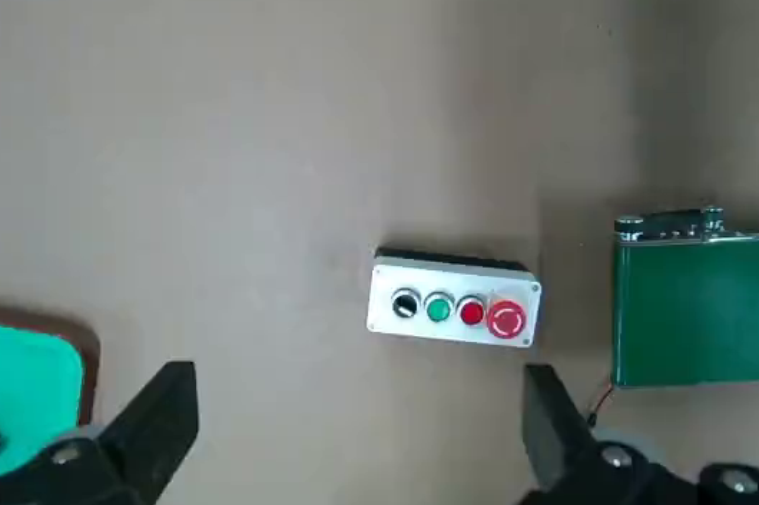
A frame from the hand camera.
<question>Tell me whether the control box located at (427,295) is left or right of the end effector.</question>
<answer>Right.</answer>
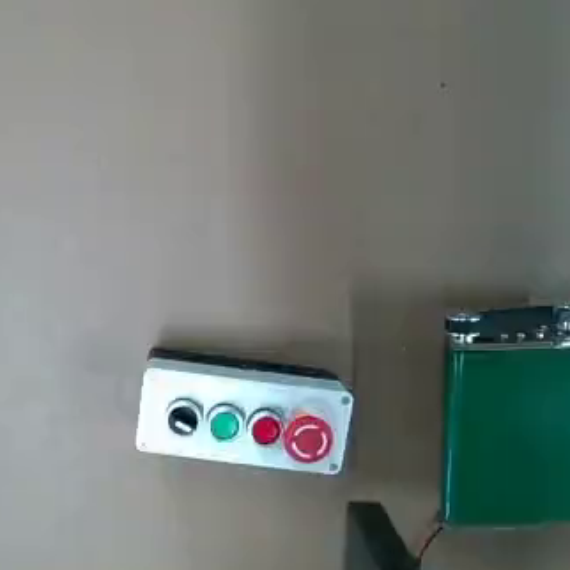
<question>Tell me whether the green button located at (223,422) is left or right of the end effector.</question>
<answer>Right.</answer>
